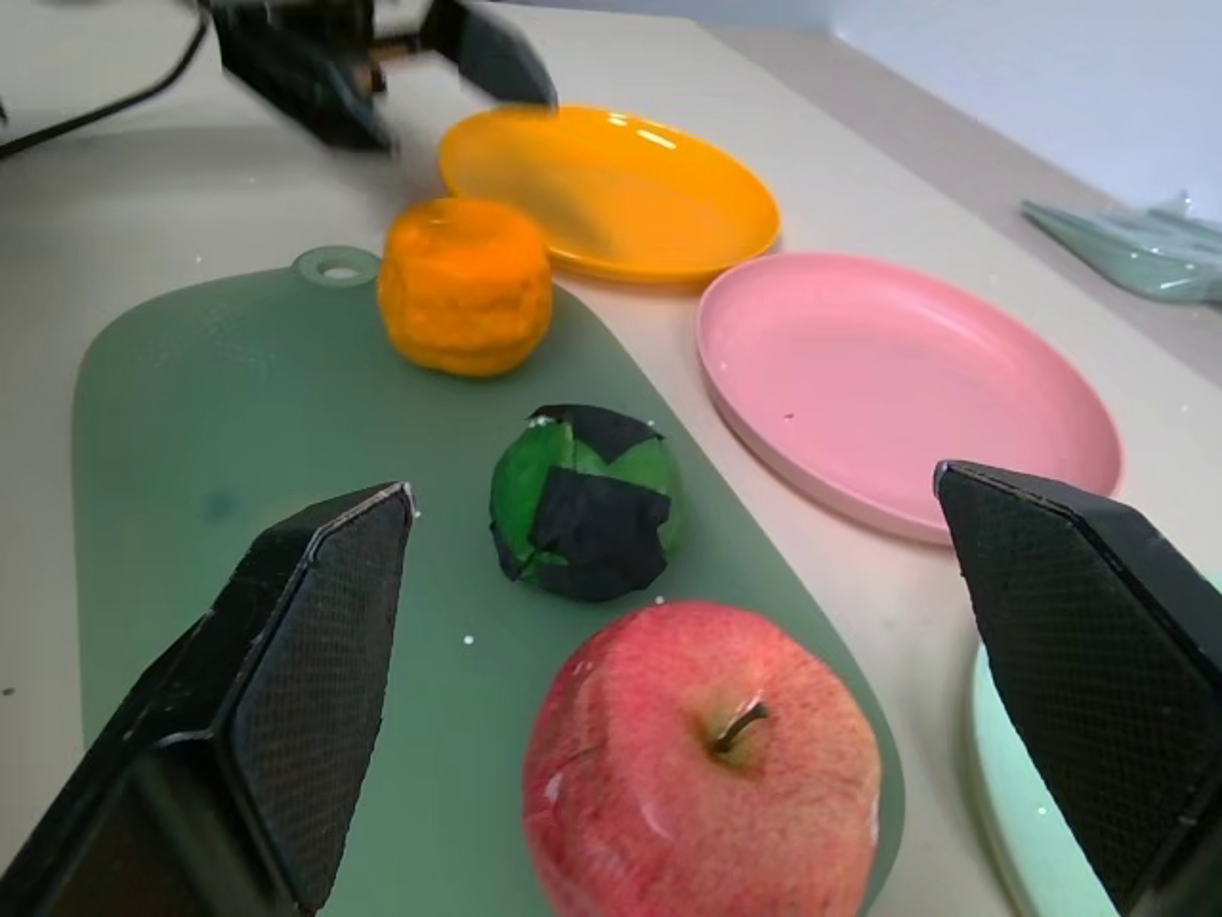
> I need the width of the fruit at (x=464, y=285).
7 centimeters
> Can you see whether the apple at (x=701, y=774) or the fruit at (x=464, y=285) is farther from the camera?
the fruit
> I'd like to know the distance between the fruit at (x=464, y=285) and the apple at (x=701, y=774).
19 centimeters
